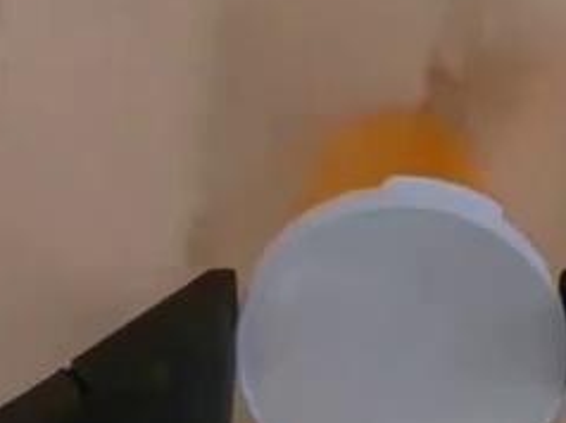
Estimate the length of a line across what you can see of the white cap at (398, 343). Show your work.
Physical size ≈ 4.3 cm
Endpoints: (246, 396), (552, 290)
Apparent size = √((552 − 246)² + (396 − 290)²) = 324 px
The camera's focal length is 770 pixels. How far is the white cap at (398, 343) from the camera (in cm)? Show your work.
Distance from the camera = focal length × physical size / apparent size = 770 × 4.3 / 324 = 10.2 cm
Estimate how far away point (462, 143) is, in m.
0.16
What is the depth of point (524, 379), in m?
0.10
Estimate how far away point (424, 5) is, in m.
0.15
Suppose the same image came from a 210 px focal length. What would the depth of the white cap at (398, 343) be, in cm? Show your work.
Distance from the camera = focal length × physical size / apparent size = 210 × 4.3 / 324 = 2.8 cm
